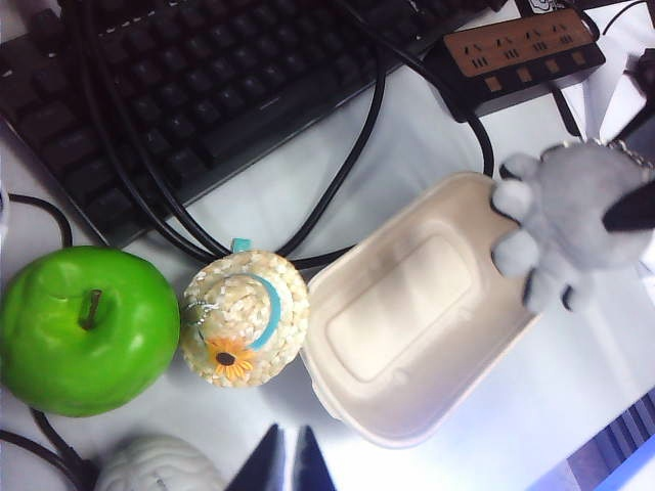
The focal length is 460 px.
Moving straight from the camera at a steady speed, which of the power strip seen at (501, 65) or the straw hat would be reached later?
the power strip
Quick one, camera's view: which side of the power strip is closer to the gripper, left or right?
left
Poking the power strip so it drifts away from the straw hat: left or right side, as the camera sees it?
left
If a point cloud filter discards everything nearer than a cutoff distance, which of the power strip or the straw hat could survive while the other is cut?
the power strip
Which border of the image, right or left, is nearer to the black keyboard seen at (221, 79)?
left
